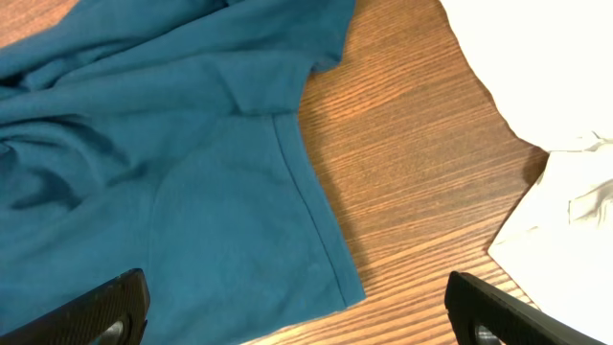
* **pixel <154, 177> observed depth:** 28 cm
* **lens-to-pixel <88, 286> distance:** 29 cm
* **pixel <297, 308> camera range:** 26 cm
